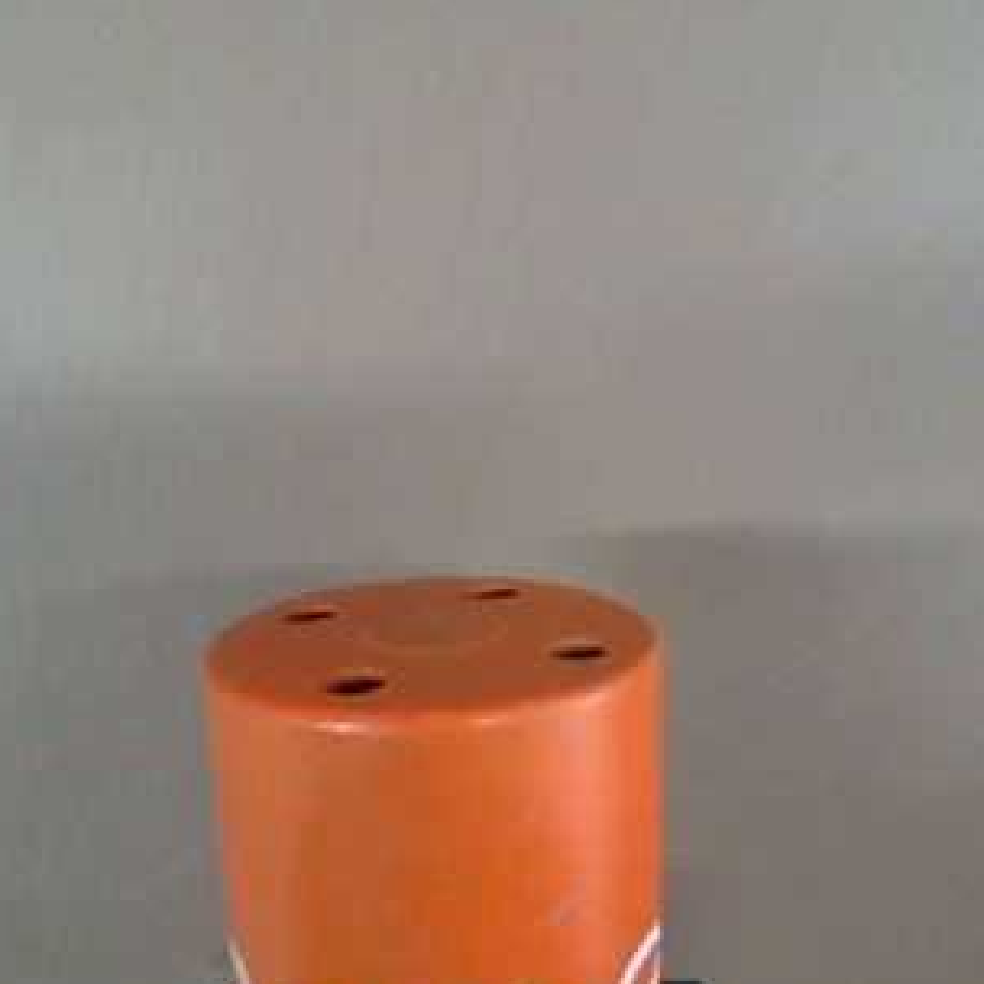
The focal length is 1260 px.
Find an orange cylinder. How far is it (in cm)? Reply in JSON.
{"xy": [438, 749], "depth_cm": 10.8}
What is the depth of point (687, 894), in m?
0.203
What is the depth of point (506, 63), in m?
0.176
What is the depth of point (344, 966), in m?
0.115
